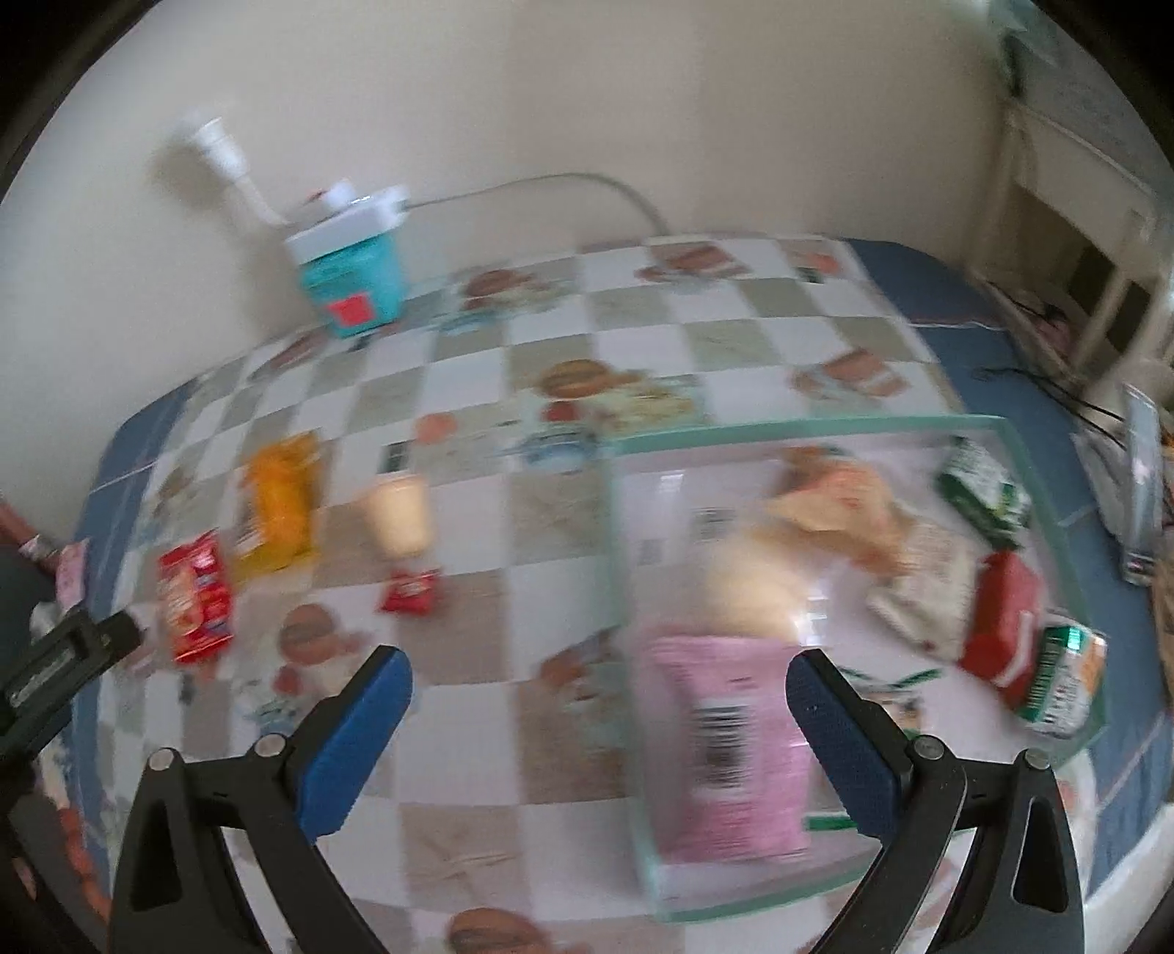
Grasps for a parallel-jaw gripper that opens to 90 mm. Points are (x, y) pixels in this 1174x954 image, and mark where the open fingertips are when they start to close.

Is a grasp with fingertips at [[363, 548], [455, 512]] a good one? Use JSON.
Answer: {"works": true}

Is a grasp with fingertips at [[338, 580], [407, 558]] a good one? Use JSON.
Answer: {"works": false, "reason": "finger_hits_object"}

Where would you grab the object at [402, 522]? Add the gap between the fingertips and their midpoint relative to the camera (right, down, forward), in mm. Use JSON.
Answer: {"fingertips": [[357, 548], [463, 497]], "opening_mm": 72, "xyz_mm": [-107, 3, 244]}

